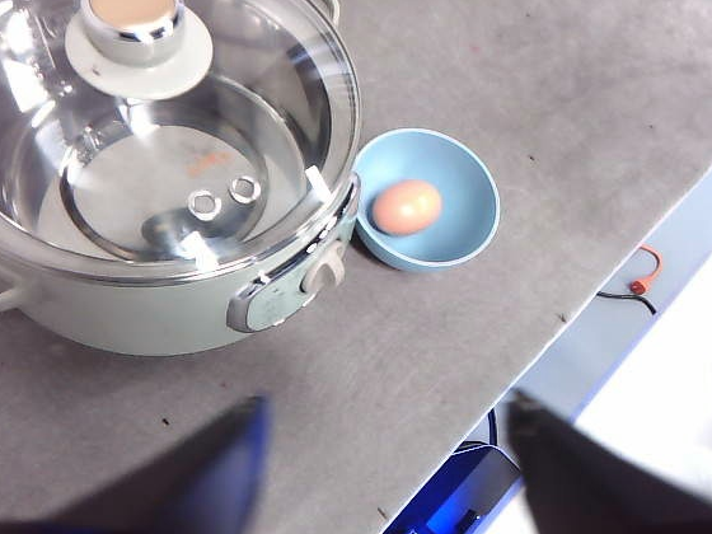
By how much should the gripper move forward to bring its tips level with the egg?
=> 33.0 centimetres
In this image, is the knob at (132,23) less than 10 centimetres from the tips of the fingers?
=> nope
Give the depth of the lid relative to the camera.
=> 42.7 centimetres
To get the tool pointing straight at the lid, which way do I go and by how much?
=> left 16.2 centimetres, up 2.9 centimetres
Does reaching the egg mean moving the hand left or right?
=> right
